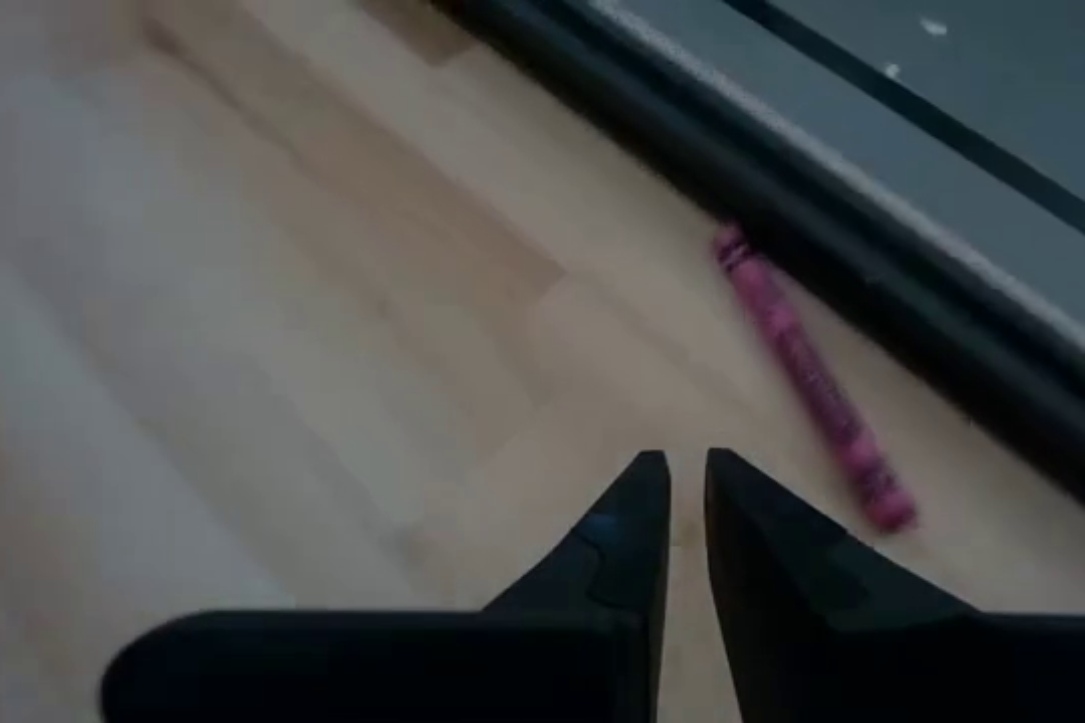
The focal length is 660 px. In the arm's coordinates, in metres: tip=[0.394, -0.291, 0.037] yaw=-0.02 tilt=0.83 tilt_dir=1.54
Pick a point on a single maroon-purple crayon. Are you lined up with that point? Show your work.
Single maroon-purple crayon: pixel (808, 376)
Spot straight below the gripper: (669, 528)
Offset right in the picture: about 0.033 m
Offset up in the picture: about 0.035 m
Picture right, in the arm's axes = (cos(yaw), sin(yaw)) = (cos(-0.02), sin(-0.02)) = (1.000, -0.020)
Picture up, in the arm's axes = (-sin(yaw), cos(yaw)) = (0.020, 1.000)
Move = offset right * picture right + offset up * picture up = 0.033 * (1.000, -0.020) + 0.035 * (0.020, 1.000) = (0.034, 0.034) m
New position = tip + move = (0.394, -0.291) + (0.034, 0.034) = (0.428, -0.257) m
Length of the move = sqrt(0.034^2 + 0.034^2) = 0.048 m
Lined up (within 0.02 m)? 0.048 >= 0.02, so no
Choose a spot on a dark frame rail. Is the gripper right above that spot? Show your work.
Dark frame rail: pixel (1019, 404)
Spot straight below the gripper: (669, 528)
Offset right in the picture: about 0.079 m
Offset up in the picture: about 0.025 m
Picture right, in the arm's axes = (cos(yaw), sin(yaw)) = (cos(-0.02), sin(-0.02)) = (1.000, -0.020)
Picture up, in the arm's axes = (-sin(yaw), cos(yaw)) = (0.020, 1.000)
Move = offset right * picture right + offset up * picture up = 0.079 * (1.000, -0.020) + 0.025 * (0.020, 1.000) = (0.080, 0.023) m
New position = tip + move = (0.394, -0.291) + (0.080, 0.023) = (0.474, -0.268) m
Length of the move = sqrt(0.080^2 + 0.023^2) = 0.083 m
Lined up (within 0.02 m)? 0.083 >= 0.02, so no
